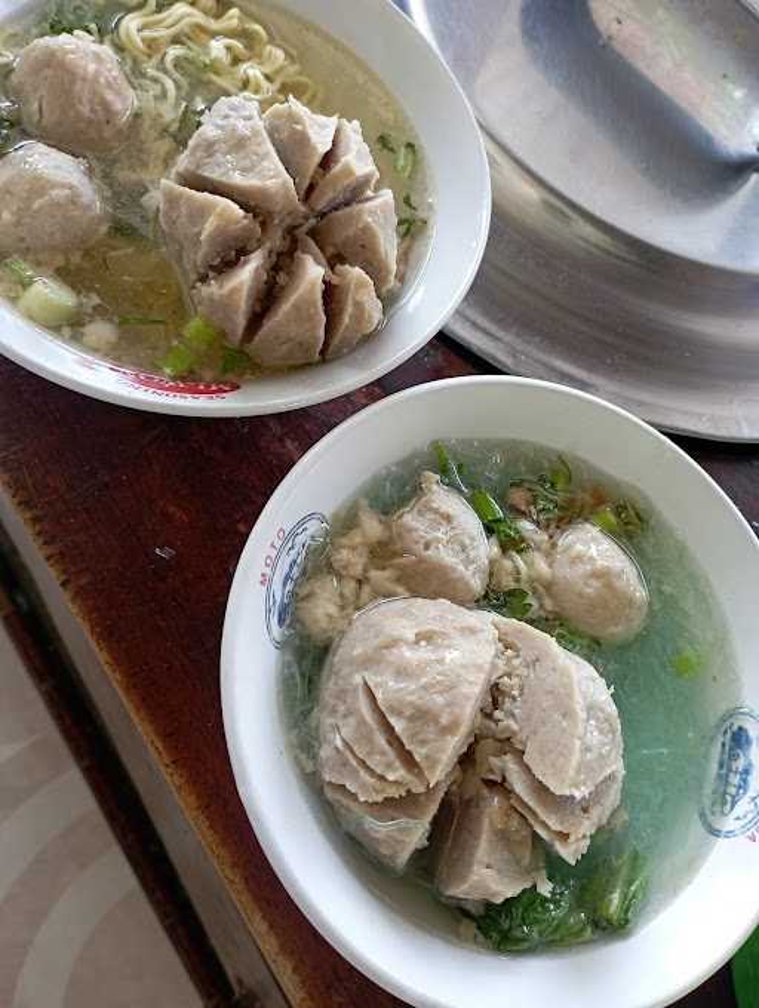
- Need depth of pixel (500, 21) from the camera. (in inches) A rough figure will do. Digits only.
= 26
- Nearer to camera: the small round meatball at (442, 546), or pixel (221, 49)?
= small round meatball at (442, 546)
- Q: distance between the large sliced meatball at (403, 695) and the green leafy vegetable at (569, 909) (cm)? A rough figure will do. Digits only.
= 9
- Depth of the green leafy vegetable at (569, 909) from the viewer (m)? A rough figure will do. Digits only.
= 0.45
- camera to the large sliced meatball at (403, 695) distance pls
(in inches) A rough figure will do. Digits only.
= 17
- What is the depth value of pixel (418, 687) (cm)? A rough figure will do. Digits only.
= 43
